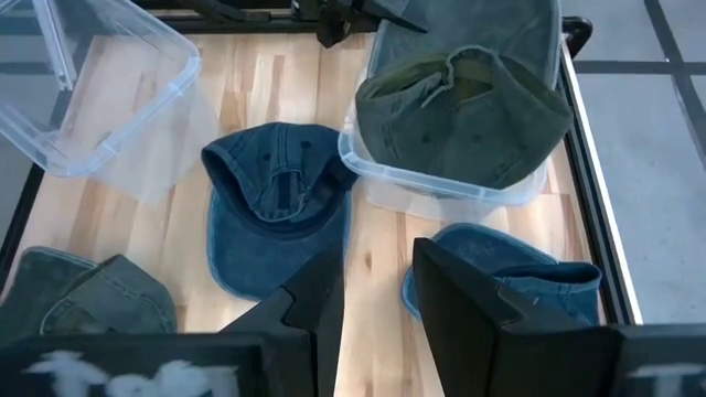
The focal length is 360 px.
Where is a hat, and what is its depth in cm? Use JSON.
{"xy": [282, 180], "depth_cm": 46.5}
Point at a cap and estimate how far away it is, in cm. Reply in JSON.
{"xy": [464, 120], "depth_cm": 33.4}
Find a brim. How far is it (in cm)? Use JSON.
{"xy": [258, 257], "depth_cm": 43.2}
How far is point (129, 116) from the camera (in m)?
0.517
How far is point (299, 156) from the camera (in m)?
0.468
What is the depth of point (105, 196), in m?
0.476
